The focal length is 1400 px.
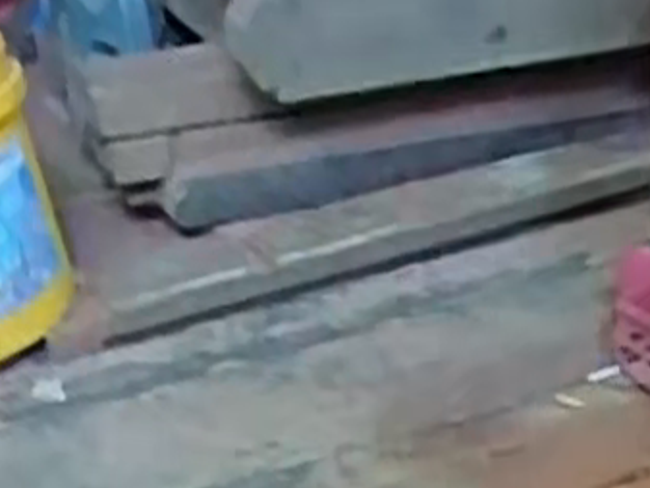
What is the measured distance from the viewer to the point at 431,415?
1246 millimetres

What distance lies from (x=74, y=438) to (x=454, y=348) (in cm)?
36.0

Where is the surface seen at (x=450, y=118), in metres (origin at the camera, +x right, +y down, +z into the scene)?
(0.137, -0.136, 1.527)

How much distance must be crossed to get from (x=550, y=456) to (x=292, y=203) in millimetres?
500

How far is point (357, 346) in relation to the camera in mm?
1338

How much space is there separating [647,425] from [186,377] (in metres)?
0.42

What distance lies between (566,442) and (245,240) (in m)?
0.47

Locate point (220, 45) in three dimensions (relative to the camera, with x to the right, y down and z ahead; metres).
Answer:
(-0.112, -0.215, 1.557)

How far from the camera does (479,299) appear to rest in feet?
4.63

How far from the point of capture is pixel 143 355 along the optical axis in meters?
1.31

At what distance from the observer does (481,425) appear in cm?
123.3

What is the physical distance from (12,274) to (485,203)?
1.619 feet

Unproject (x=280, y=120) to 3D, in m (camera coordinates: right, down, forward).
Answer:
(-0.045, -0.128, 1.485)

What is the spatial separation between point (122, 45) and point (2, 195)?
44.3 cm

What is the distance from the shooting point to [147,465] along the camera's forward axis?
3.855 feet

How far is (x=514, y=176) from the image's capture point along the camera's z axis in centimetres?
152.9

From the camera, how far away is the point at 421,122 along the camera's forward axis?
1523mm

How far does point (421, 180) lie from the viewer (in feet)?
4.88
